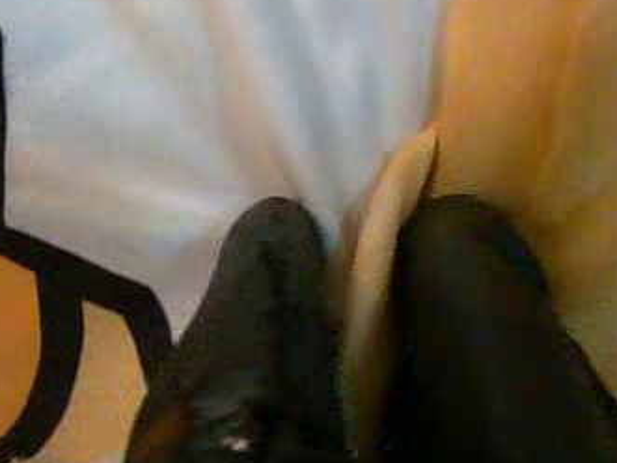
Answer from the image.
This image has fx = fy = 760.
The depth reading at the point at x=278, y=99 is 9 cm.
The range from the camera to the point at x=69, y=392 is 14 cm.
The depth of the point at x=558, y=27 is 8 cm.
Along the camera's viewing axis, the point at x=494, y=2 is 8 cm out.
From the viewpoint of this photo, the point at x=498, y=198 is 9 cm away.
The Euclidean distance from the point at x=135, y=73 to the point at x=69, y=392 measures 7 cm.
